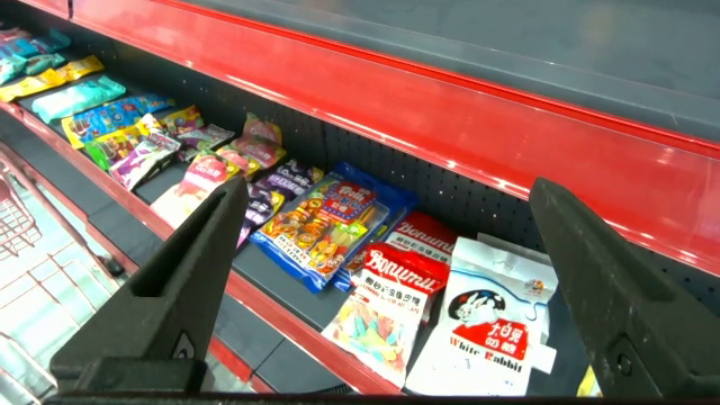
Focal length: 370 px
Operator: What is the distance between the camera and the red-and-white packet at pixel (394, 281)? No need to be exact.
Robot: Approx. 20 inches.
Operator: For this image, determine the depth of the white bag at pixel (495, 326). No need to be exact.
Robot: Approx. 19 inches.
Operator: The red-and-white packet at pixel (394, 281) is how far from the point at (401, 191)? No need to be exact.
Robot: Approx. 8 inches.
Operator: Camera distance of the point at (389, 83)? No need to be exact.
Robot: Approx. 7 inches.
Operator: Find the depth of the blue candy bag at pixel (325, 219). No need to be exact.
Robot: Approx. 25 inches.
